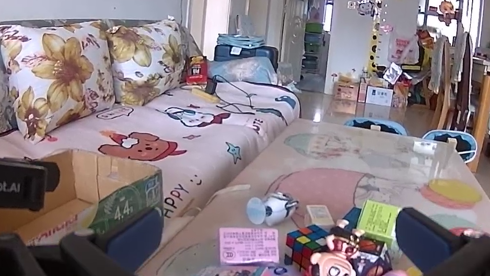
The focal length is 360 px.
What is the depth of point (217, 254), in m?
0.47
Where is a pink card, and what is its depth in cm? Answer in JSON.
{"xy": [249, 245], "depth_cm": 39.6}
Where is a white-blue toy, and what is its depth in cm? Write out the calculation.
Location: (273, 207)
Opposite edges: (246, 215), (297, 203)
Size in pixels = sqrt((297 - 246)**2 + (215 - 203)**2) = 52 px
Real size ~ 8.3 cm
Distance = focal length * real size / size in pixels = 360 * 8.3 / 52 = 57.5 cm
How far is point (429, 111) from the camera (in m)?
4.24
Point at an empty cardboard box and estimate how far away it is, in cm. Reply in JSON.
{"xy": [90, 189], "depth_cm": 56.3}
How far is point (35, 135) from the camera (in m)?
0.92
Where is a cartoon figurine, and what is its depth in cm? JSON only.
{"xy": [338, 266], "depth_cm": 37.9}
